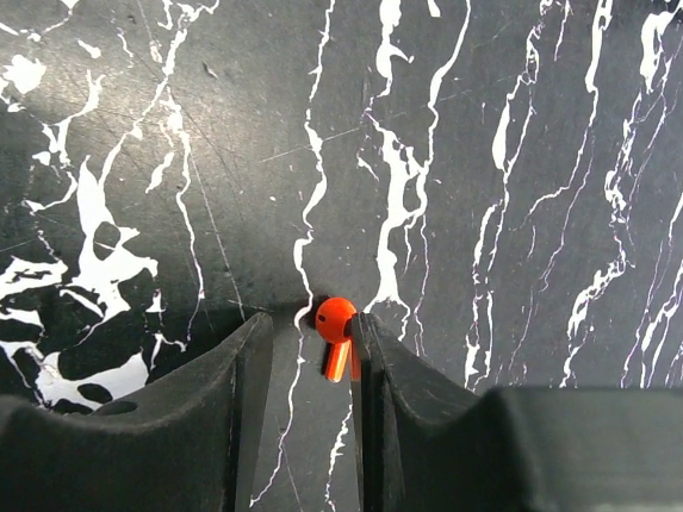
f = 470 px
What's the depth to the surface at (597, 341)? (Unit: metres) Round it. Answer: 0.29 m
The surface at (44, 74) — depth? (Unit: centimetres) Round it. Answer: 11 cm
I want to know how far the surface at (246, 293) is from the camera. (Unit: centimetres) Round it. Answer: 15 cm
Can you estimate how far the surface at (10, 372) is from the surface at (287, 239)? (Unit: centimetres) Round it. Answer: 8 cm
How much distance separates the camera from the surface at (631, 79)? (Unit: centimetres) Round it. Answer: 25 cm
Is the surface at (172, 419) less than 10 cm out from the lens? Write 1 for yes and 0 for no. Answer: 1
